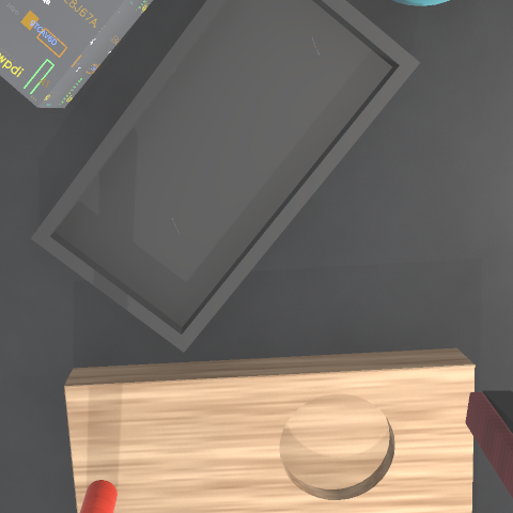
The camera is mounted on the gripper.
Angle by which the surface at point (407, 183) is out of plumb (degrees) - 90°
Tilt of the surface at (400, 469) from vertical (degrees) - 90°
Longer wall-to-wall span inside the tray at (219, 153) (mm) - 155 mm
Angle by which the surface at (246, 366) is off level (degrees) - 90°
